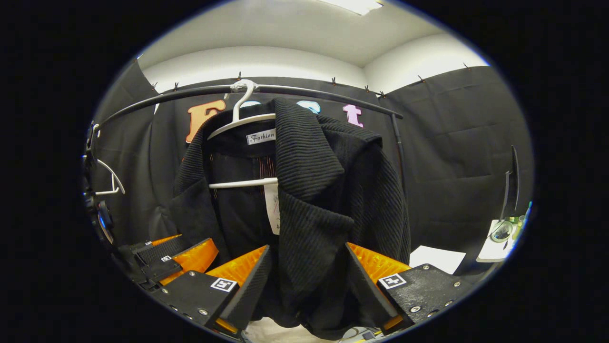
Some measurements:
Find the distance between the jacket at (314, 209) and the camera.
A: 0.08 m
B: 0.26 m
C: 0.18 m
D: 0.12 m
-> D
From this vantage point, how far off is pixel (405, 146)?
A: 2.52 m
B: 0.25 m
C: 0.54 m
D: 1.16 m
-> D
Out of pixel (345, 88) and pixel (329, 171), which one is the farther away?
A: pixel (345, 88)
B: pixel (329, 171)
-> A
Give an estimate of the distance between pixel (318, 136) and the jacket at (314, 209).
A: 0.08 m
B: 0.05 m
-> A
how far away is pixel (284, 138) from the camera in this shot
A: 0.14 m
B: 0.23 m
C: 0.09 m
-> A
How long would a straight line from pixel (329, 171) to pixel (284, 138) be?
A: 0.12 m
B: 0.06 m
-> B
